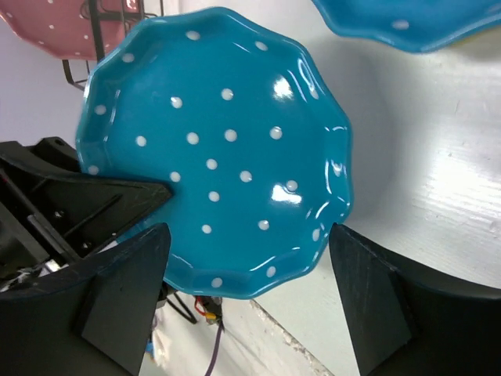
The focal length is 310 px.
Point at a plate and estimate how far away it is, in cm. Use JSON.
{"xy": [220, 150], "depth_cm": 21.0}
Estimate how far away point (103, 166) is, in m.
0.221
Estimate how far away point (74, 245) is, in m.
0.219
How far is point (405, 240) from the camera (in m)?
0.216
